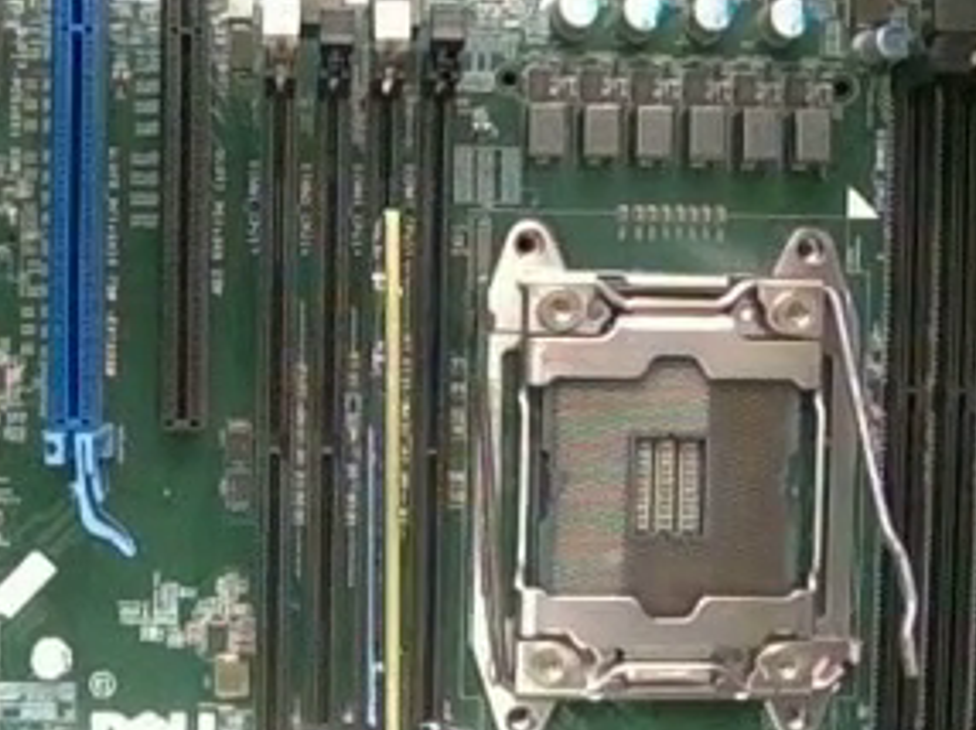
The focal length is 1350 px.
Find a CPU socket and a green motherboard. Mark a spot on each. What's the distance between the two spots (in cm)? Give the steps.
CPU socket: pixel (663, 458), depth: about 26.5 cm
Green motherboard: pixel (158, 629), depth: about 26.6 cm
Difference in the image plane: about 10.5 cm
Depth difference = 26.6 - 26.5 = 0.1 cm
Total distance = sqrt(difference in the image plane^2 + depth difference^2) = sqrt(10.5^2 + 0.1^2) = 10.5 cm
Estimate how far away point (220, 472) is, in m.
0.265
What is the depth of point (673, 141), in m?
0.265
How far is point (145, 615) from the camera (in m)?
0.266
